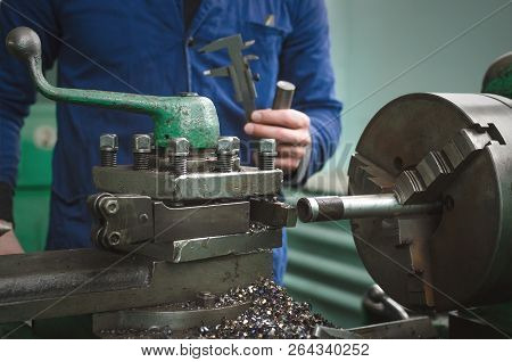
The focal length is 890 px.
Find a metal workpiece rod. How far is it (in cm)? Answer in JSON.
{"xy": [358, 207], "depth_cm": 78.6}
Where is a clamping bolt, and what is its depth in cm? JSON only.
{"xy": [178, 155], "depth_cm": 75.5}
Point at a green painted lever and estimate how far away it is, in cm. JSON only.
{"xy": [154, 106], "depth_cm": 78.3}
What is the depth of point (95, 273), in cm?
76.2
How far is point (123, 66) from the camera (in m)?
1.147
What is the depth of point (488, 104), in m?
0.795
